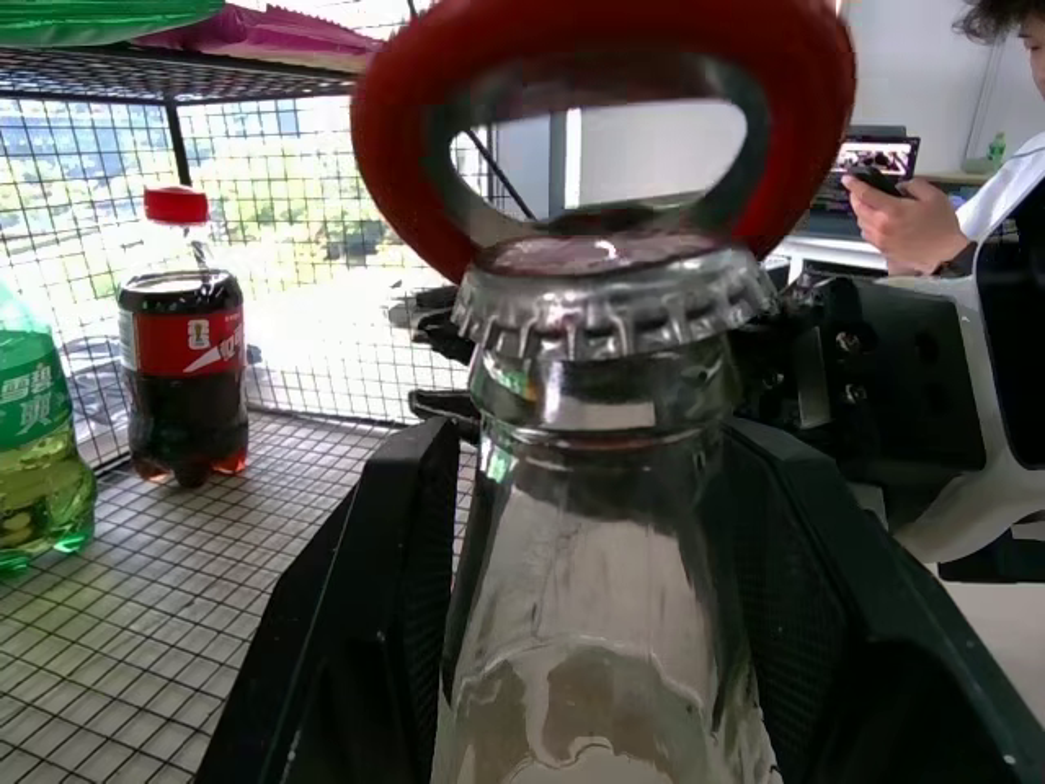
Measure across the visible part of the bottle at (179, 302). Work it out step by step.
True size ~ 15.8 cm
Edge pixels: (174, 186), (189, 485)
Size in pixels = sqrt((189 - 174)**2 + (485 - 186)**2) = 299 px
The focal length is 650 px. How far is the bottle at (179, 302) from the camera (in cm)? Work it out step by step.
Distance = focal length * true size / size in pixels = 650 * 15.8 / 299 = 34.3 cm
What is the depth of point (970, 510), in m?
0.130
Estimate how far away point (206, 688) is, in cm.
22.7
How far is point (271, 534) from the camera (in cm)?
31.5
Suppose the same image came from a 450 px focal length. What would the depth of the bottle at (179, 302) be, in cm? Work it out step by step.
Distance = focal length * true size / size in pixels = 450 * 15.8 / 299 = 23.8 cm
